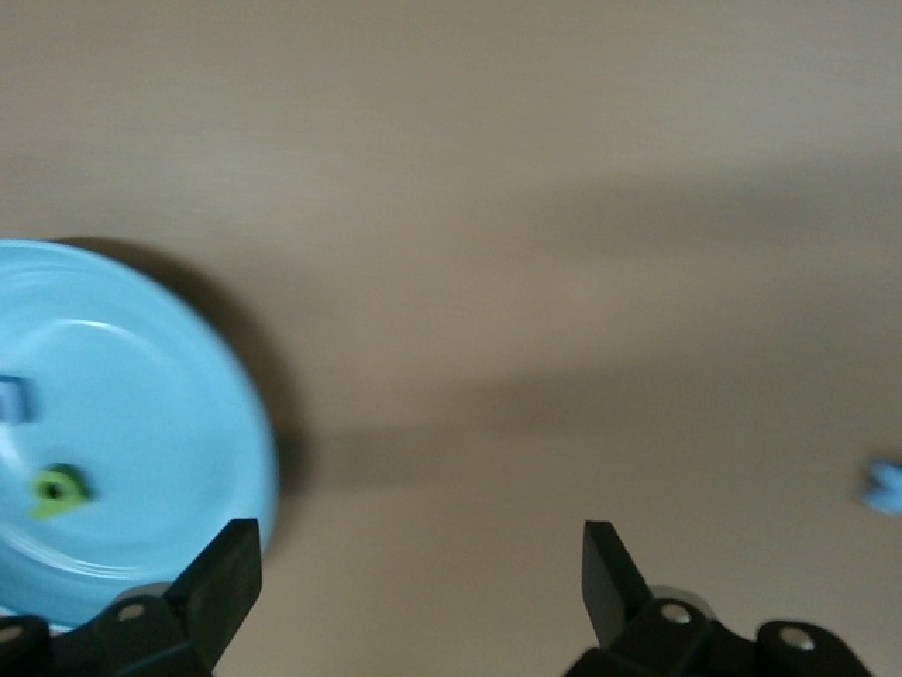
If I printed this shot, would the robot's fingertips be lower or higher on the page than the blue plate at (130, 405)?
lower

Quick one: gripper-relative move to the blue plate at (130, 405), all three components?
14.8 cm to the left, 2.4 cm up, 10.2 cm forward

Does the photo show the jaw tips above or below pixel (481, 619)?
above

